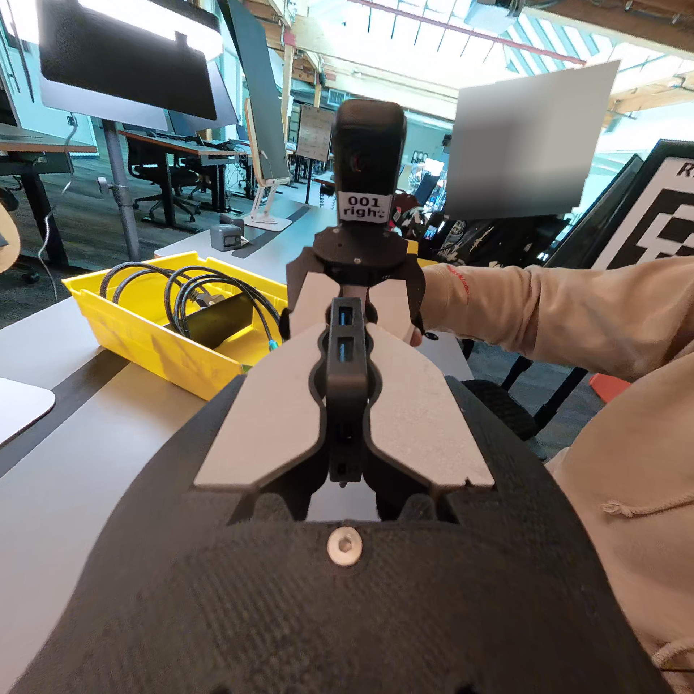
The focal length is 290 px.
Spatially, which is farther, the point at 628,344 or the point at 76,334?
the point at 76,334

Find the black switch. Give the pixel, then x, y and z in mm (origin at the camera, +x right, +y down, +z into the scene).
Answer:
[346,369], at (0, 7, 92)

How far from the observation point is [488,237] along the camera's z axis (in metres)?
1.04

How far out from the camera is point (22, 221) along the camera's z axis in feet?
7.91

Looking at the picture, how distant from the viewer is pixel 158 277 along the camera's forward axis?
48.8 cm

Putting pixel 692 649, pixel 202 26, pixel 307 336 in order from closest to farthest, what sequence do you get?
pixel 307 336
pixel 692 649
pixel 202 26

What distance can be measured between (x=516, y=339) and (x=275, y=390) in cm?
39.8

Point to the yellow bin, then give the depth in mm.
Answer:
(124, 319), 359 mm

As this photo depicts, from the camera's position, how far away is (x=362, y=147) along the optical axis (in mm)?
176

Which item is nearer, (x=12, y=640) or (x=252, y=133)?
(x=12, y=640)

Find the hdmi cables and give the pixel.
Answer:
[188, 289]

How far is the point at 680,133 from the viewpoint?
4.27 m

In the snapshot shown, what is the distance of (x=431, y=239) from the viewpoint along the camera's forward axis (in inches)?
46.04

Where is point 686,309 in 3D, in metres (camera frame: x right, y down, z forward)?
(0.346, -0.038, 0.296)

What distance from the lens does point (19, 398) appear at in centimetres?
33.6

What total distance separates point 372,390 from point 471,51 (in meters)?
7.15

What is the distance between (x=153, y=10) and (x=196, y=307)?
0.40 m

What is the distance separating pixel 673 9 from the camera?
3.36 metres

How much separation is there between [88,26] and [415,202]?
2785 millimetres

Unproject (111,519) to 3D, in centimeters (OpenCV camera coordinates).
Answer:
(-4.6, 3.4, 5.7)
